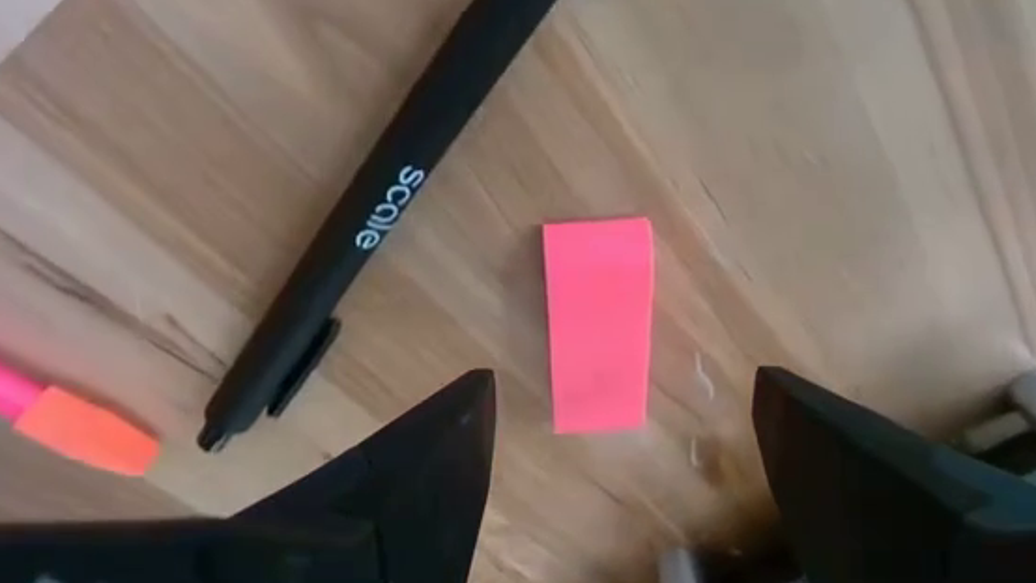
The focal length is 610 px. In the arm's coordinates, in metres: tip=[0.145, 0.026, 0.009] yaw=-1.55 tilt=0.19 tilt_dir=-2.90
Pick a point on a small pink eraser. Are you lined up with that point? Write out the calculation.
Small pink eraser: at (597, 251)
Where the gripper would land: (620, 325)
Error right in the picture ≈ -0.005 m
Error up in the picture ≈ 0.016 m
Picture right, in the arm's axes = (cos(yaw), sin(yaw)) = (cos(-1.55), sin(-1.55)) = (0.021, -1.000)
Picture up, in the arm's axes = (-sin(yaw), cos(yaw)) = (1.000, 0.021)
Move = error right · picture right + error up · picture up = -0.005 · (0.021, -1.000) + 0.016 · (1.000, 0.021) = (0.016, 0.005) m
Goal = tip + move = (0.145, 0.026) + (0.016, 0.005) = (0.161, 0.031) m
Distance to move = √(0.016² + 0.005²) = 0.017 m
Lined up (within 0.02 m)? 0.017 < 0.02, so yes
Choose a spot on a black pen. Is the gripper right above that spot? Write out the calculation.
Black pen: at (386, 184)
Where the gripper would land: (620, 325)
Error right in the picture ≈ -0.041 m
Error up in the picture ≈ 0.035 m
Picture right, in the arm's axes = (cos(yaw), sin(yaw)) = (cos(-1.55), sin(-1.55)) = (0.021, -1.000)
Picture up, in the arm's axes = (-sin(yaw), cos(yaw)) = (1.000, 0.021)
Move = error right · picture right + error up · picture up = -0.041 · (0.021, -1.000) + 0.035 · (1.000, 0.021) = (0.034, 0.042) m
Goal = tip + move = (0.145, 0.026) + (0.034, 0.042) = (0.179, 0.068) m
Distance to move = √(0.034² + 0.042²) = 0.054 m
Lined up (within 0.02 m)? 0.054 ≥ 0.02, so no
